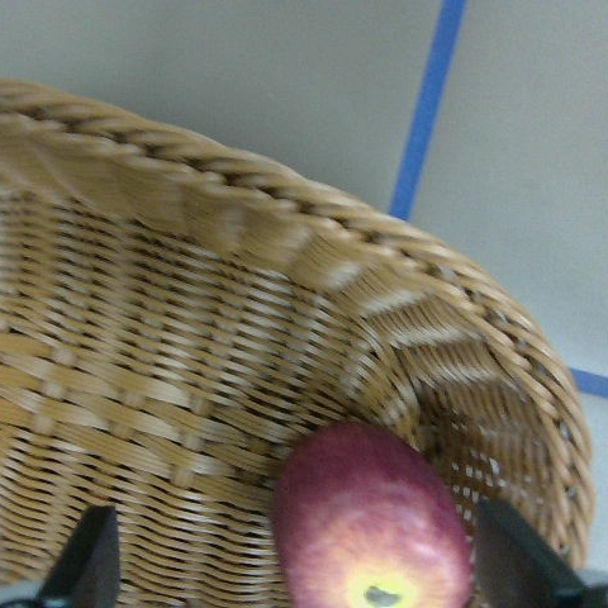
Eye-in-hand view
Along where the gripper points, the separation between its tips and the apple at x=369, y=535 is 5.2 cm.
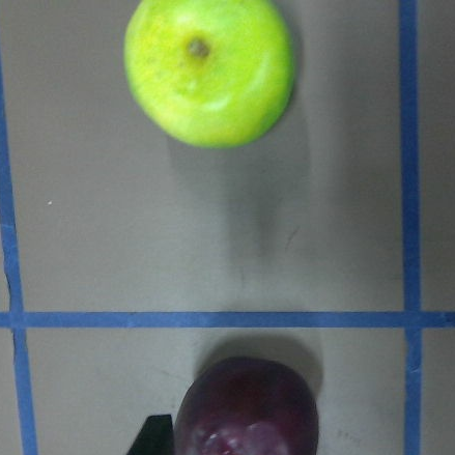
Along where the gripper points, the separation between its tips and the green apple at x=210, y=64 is 6.8 cm.
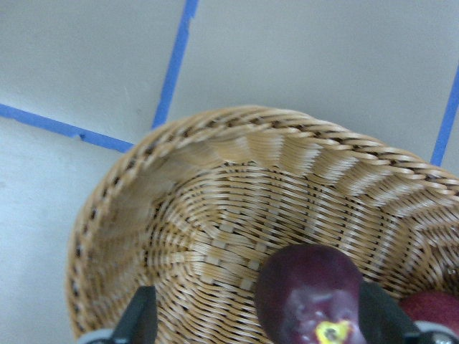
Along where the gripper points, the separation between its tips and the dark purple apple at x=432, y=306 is 7.7 cm.
